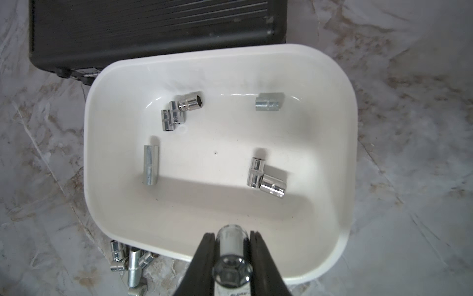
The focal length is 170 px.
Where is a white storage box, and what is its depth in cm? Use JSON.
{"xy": [88, 143], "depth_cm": 17.3}
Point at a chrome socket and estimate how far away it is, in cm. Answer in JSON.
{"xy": [232, 271], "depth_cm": 7.0}
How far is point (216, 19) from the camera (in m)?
0.138
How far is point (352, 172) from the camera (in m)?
0.109
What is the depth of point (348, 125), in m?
0.112
